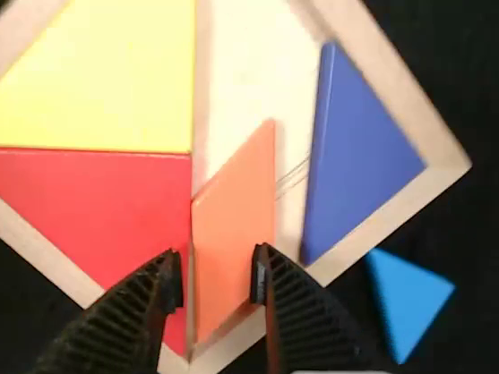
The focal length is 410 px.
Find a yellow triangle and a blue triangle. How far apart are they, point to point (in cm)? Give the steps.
Yellow triangle: at (104, 80), depth ≈ 11.7 cm
Blue triangle: at (365, 159), depth ≈ 12.7 cm
Difference in the image plane ≈ 8.1 cm
Depth difference = 12.7 − 11.7 = 1.0 cm
Distance = √(difference in the image plane² + depth difference²) = √(8.1² + 1.0²) = 8.2 cm
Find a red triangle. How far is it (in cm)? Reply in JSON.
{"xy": [112, 209], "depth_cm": 12.8}
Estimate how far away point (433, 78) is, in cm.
12.6
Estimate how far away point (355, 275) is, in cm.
14.3
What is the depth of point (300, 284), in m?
0.110
